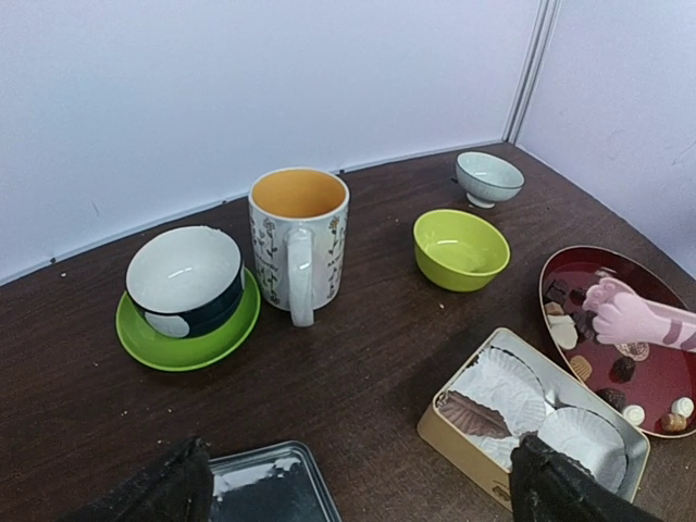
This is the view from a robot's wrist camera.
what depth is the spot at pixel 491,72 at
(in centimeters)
I'd estimate 65.8 centimetres.

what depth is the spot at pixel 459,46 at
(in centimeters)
I'd estimate 56.9 centimetres.

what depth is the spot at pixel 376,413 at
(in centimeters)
I'd estimate 29.7 centimetres.

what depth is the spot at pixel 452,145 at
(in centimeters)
I'd estimate 74.4 centimetres.

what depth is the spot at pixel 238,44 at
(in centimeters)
I'd estimate 38.1 centimetres.

